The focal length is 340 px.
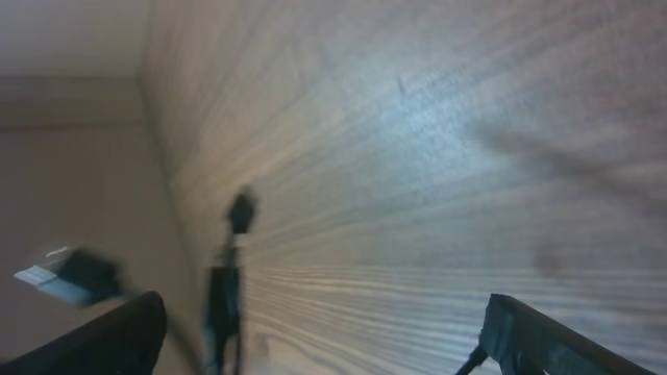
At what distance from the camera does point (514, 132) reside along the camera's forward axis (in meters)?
0.184

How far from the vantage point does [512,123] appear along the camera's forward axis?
184mm

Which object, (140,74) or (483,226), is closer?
(483,226)

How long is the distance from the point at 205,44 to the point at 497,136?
0.427 m

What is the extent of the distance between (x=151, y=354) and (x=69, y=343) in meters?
0.028

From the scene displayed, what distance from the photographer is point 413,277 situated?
0.264 metres

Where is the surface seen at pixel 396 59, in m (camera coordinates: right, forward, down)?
(0.046, 0.233, -0.088)

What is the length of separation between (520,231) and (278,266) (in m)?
0.314

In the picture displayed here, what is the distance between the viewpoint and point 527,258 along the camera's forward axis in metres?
0.193

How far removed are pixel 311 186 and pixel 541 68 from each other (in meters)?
0.226

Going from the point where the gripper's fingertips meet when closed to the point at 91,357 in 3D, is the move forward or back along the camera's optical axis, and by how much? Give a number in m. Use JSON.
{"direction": "back", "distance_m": 0.029}

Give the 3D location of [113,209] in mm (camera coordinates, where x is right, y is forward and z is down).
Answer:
(-469, 725, 50)

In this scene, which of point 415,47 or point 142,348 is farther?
point 415,47

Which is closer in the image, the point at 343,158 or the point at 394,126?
the point at 394,126

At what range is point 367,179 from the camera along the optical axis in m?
0.281

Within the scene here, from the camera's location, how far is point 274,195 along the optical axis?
0.409 m

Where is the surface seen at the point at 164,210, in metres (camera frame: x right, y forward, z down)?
(-0.385, 0.781, 0.056)

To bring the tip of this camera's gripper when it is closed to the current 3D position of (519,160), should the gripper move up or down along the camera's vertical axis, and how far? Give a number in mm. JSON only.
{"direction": "up", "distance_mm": 49}

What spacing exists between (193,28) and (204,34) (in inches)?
1.64

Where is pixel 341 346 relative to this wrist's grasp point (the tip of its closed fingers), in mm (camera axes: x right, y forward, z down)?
(12, 271, 138)

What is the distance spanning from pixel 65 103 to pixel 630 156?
36.05 inches

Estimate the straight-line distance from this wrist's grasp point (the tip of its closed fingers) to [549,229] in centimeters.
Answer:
14.7

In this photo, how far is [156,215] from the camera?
2.529 ft

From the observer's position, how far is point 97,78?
0.756 meters

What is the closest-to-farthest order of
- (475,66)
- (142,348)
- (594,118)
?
(142,348)
(594,118)
(475,66)

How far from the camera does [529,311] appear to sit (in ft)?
0.261

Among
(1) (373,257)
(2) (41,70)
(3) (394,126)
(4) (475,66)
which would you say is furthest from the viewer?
(2) (41,70)
